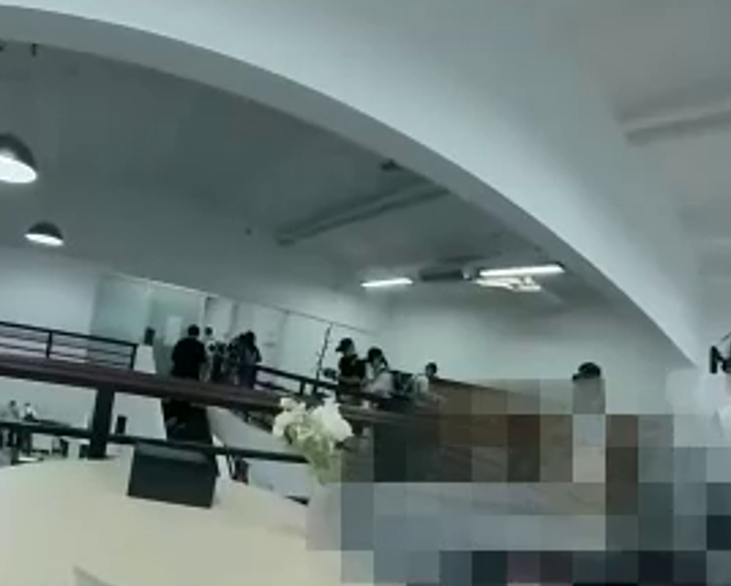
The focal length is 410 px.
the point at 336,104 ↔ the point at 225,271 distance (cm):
544
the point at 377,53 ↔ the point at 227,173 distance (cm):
393
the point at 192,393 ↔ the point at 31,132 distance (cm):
468
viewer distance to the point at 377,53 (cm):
179
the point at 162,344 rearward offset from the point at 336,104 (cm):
459
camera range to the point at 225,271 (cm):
662
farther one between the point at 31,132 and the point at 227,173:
point at 227,173
